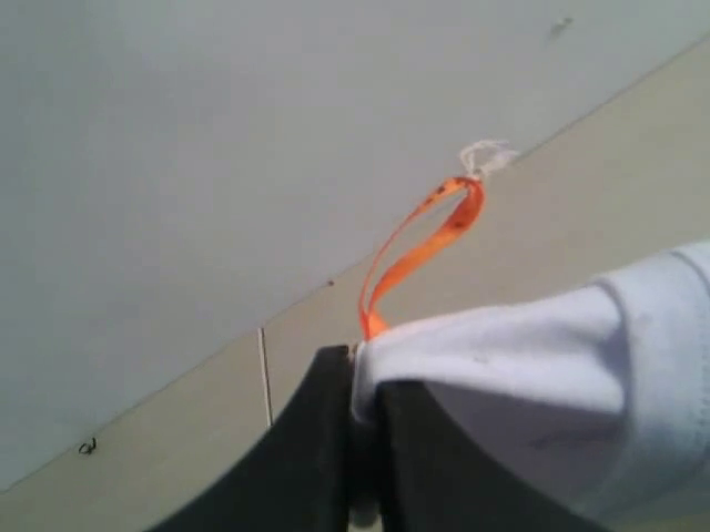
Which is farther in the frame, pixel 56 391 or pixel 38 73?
pixel 56 391

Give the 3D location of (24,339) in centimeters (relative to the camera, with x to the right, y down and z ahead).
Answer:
(-39.3, 11.8, 66.1)

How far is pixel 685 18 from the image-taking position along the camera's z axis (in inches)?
22.76

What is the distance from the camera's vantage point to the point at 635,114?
606mm

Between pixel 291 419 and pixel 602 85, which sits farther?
pixel 602 85

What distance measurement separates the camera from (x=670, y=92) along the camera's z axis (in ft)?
1.952

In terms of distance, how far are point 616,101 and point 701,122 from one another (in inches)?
3.88

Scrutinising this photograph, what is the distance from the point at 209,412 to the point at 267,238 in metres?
0.258

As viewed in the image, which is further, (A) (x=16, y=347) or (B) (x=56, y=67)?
(A) (x=16, y=347)

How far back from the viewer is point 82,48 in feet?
1.462

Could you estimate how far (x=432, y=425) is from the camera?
8.3 centimetres

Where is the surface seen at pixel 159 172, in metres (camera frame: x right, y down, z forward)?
(-0.193, -0.069, 0.545)

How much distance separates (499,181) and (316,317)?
28.8 cm

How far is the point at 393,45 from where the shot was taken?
0.524 metres

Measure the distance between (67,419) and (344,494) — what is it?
34.16 inches

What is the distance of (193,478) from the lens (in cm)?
67.5

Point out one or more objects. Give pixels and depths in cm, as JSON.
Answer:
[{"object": "orange tag", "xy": [427, 237], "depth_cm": 67.6}]

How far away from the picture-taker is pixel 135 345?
713 millimetres
